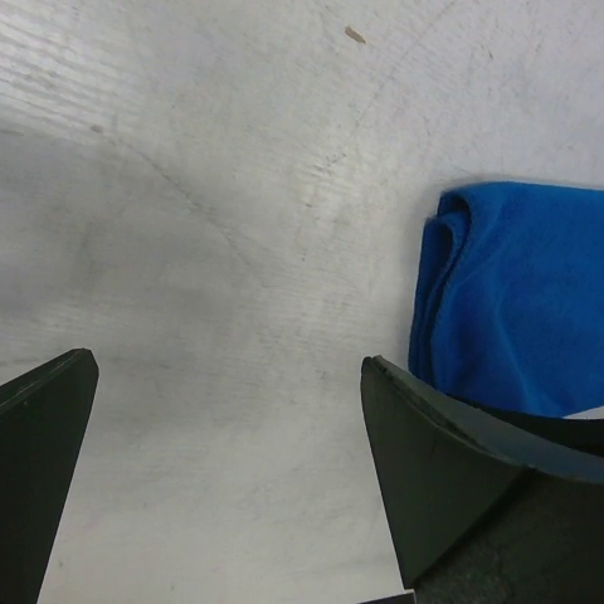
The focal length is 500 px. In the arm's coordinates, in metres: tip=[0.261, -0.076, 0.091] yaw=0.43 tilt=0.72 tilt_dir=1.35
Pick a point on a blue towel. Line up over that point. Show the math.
Blue towel: pixel (531, 315)
Where the gripper would land: (148, 294)
Error right in the picture ≈ 0.264 m
Error up in the picture ≈ -0.050 m
Picture right, in the arm's axes = (cos(yaw), sin(yaw)) = (cos(0.43), sin(0.43)) = (0.909, 0.417)
Picture up, in the arm's axes = (-sin(yaw), cos(yaw)) = (-0.417, 0.909)
Move = error right × picture right + error up × picture up = 0.264 × (0.909, 0.417) + (-0.050) × (-0.417, 0.909) = (0.261, 0.065) m
Target = tip + move = (0.261, -0.076) + (0.261, 0.065) = (0.522, -0.011) m
Distance to move = √(0.261² + 0.065²) = 0.269 m
Lined up before the move (within 0.02 m)? 0.269 ≥ 0.02, so no
